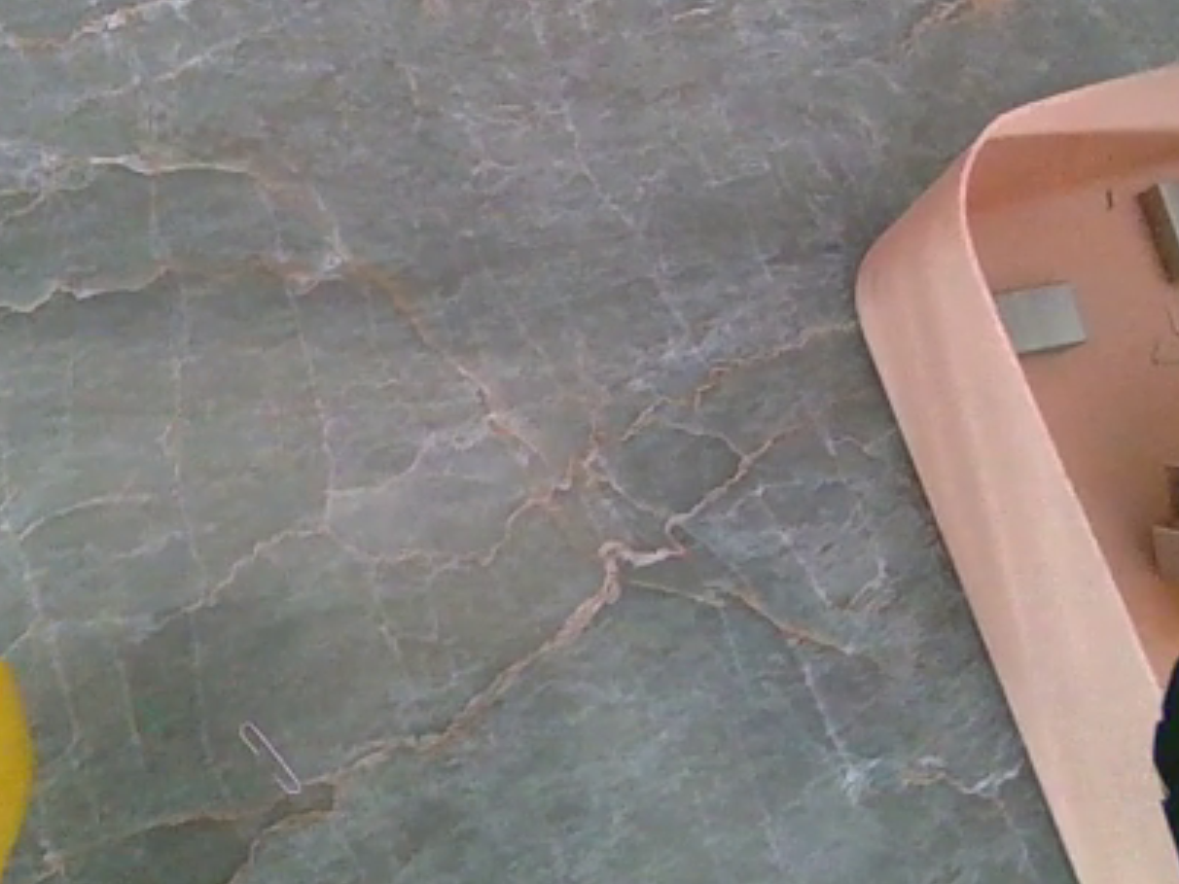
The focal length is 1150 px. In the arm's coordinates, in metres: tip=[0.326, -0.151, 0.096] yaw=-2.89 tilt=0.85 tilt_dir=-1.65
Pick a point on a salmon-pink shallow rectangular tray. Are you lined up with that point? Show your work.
Salmon-pink shallow rectangular tray: at (1037, 450)
Spot straight below the gripper: (397, 706)
Gap right in the image ≈ 0.083 m
Gap up in the image ≈ 0.034 m
Image right, in the arm's axes = (cos(yaw), sin(yaw)) = (cos(-2.89), sin(-2.89)) = (-0.969, -0.249)
Image up, in the arm's axes = (-sin(yaw), cos(yaw)) = (0.249, -0.969)
Move = gap right * image right + gap up * image up = 0.083 * (-0.969, -0.249) + 0.034 * (0.249, -0.969) = (-0.072, -0.054) m
New position = tip + move = (0.326, -0.151) + (-0.072, -0.054) = (0.254, -0.205) m
Distance to move = sqrt((-0.072)^2 + (-0.054)^2) = 0.090 m
Lined up (within 0.02 m)? 0.090 >= 0.02, so no
